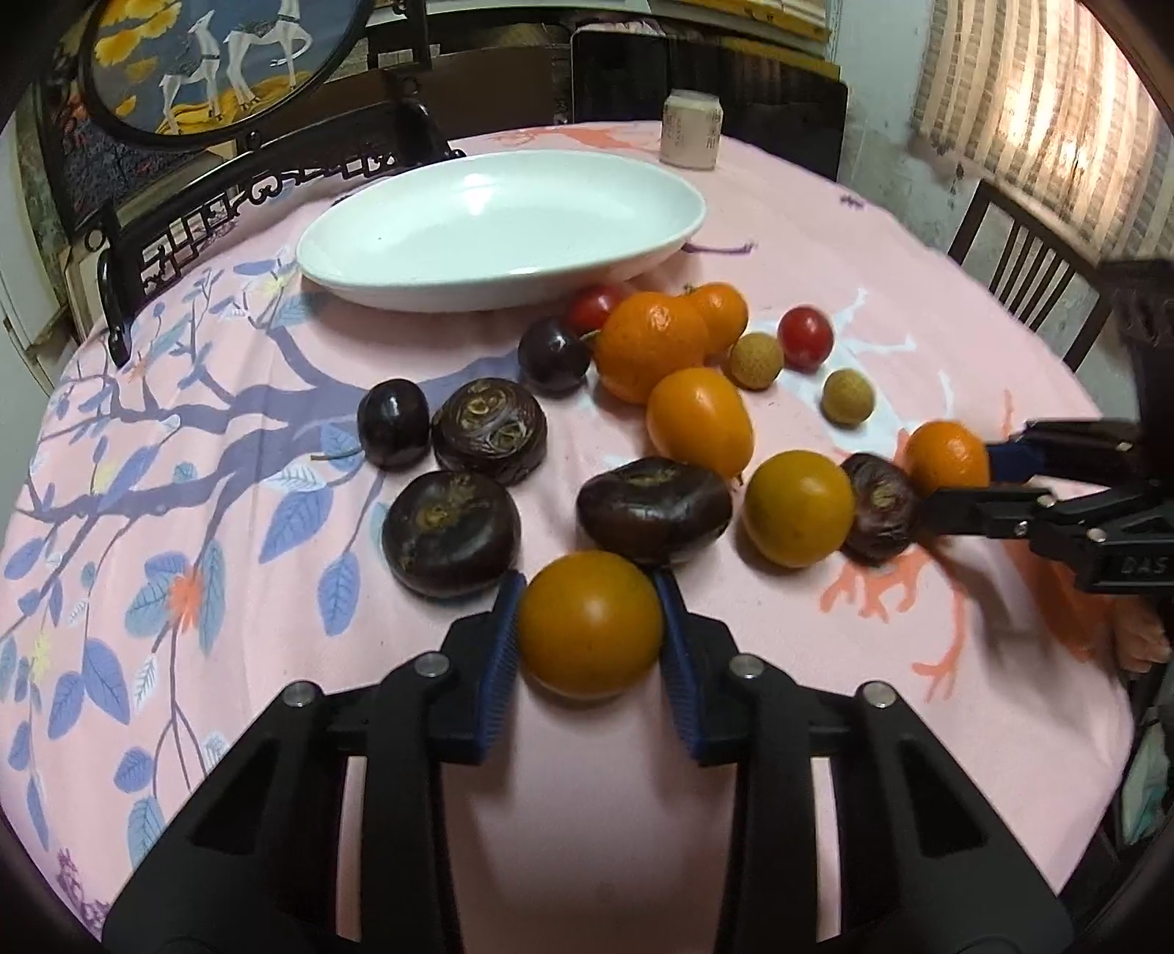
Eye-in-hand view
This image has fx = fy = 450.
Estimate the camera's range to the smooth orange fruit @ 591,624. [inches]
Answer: 3.7 inches
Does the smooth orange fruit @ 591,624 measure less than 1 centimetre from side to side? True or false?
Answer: False
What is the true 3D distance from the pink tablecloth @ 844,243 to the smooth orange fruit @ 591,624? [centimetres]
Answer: 37.5 centimetres
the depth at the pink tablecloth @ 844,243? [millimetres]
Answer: 303 millimetres
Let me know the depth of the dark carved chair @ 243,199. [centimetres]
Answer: 27.7 centimetres
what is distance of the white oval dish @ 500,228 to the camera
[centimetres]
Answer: 26.9 centimetres
